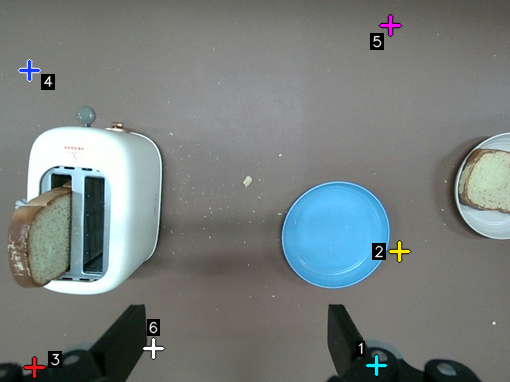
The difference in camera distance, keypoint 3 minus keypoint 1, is 0.485 m.
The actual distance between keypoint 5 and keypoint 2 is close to 0.414 m.
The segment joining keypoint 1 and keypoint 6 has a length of 0.599 m.
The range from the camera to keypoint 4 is 0.519 m.
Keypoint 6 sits 0.592 m from the camera.
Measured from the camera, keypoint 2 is 0.592 m away.
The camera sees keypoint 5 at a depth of 0.540 m.
